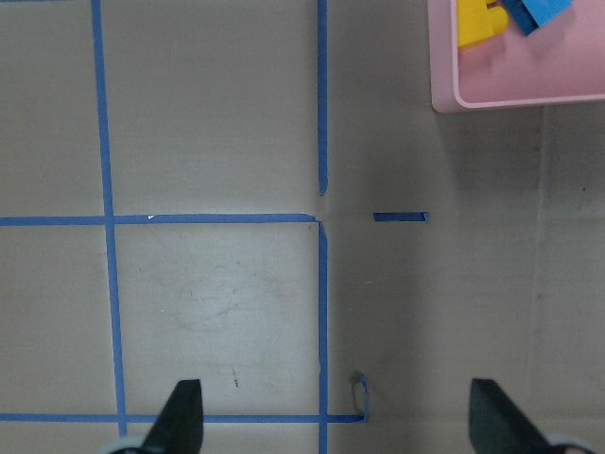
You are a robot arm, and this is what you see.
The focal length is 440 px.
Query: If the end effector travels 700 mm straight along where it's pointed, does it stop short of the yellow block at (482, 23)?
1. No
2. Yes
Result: 1
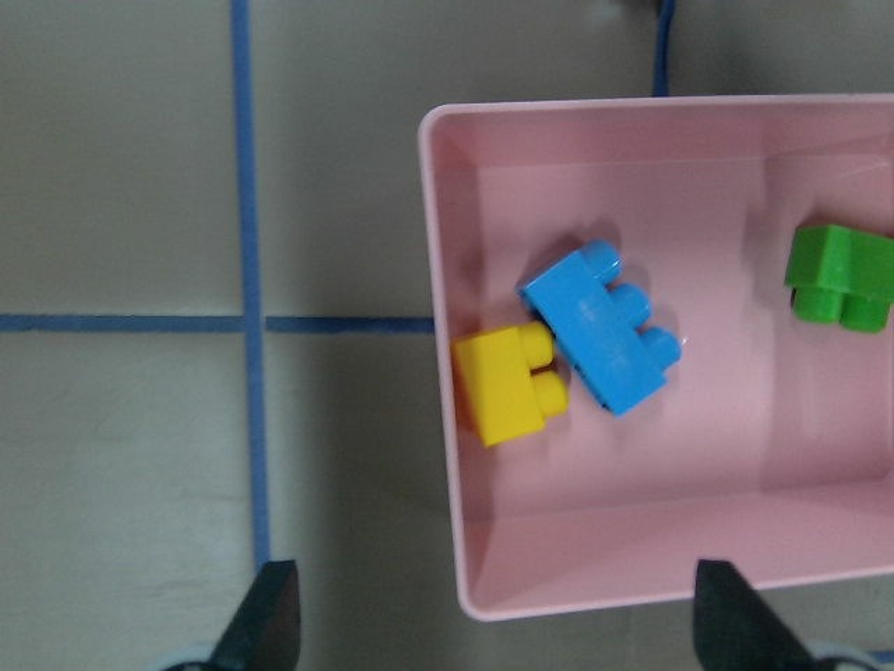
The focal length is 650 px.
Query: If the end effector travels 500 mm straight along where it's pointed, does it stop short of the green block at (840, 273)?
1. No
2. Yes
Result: 1
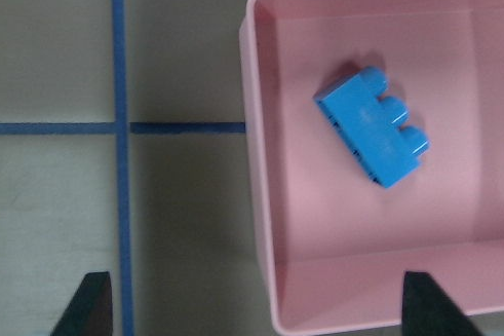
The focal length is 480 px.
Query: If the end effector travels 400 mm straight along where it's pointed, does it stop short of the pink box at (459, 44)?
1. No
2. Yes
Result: 1
